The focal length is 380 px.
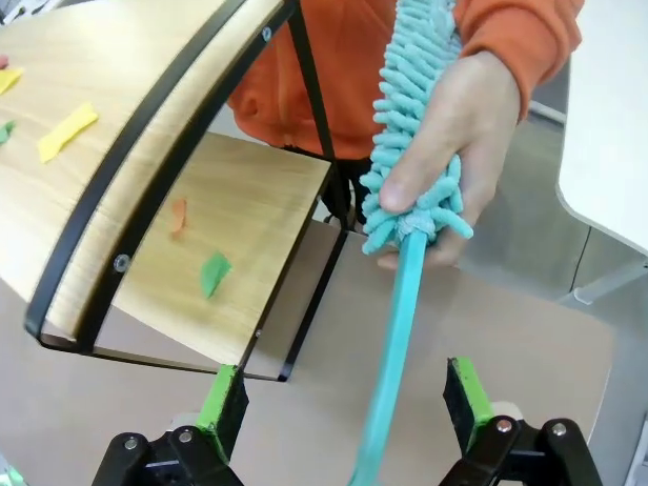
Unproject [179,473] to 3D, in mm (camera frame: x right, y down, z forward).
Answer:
(-39, 63, 85)

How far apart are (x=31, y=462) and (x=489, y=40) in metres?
0.793

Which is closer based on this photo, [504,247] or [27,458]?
[27,458]

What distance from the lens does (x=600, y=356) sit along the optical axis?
0.383 m

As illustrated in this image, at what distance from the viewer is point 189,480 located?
0.255ft

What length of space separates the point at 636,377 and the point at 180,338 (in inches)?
62.89

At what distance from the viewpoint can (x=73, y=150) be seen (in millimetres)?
154

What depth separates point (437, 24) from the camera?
0.246 metres

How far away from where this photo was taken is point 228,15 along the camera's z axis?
143mm

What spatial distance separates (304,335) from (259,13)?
1.175 feet

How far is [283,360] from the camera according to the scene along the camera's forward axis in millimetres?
440

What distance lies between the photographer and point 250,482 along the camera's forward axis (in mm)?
390

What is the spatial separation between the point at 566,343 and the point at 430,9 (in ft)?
1.327

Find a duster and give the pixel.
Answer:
(398, 299)

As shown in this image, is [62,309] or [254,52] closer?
[62,309]

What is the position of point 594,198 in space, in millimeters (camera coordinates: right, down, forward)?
(403, -69, 464)

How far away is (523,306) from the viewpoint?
1.387 ft

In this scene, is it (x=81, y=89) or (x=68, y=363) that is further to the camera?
(x=68, y=363)
